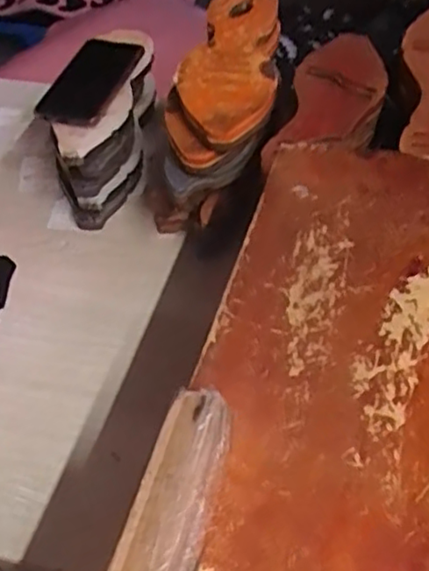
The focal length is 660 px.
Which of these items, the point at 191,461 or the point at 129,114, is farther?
the point at 129,114

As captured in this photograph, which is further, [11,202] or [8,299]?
[11,202]

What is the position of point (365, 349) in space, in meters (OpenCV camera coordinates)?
(0.100, 0.043, 0.438)

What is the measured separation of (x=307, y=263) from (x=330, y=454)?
0.512 feet

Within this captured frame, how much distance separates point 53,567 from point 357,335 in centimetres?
32.1

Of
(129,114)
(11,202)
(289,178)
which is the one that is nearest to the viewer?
(289,178)

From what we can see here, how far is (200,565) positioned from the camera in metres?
0.35

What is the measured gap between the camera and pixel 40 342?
0.71m

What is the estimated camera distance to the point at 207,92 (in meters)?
0.73

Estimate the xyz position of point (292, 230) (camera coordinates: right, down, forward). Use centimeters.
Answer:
(6.0, -4.2, 51.5)

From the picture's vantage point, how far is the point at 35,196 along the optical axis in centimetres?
88.2

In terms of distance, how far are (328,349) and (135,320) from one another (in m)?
0.32

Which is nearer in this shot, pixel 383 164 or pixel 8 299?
pixel 383 164

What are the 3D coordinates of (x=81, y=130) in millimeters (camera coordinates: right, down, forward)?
(-146, -168, 733)

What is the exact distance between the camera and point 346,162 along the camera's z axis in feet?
1.88

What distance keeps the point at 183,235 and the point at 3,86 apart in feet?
1.82

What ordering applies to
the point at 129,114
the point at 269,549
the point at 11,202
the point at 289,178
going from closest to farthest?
1. the point at 269,549
2. the point at 289,178
3. the point at 129,114
4. the point at 11,202

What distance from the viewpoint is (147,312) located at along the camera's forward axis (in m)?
0.72

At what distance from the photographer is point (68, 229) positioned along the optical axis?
0.81 m

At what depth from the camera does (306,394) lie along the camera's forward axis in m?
0.42

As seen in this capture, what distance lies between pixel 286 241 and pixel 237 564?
0.25 meters

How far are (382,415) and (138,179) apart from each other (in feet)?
1.80

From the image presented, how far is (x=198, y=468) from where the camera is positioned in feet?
1.21
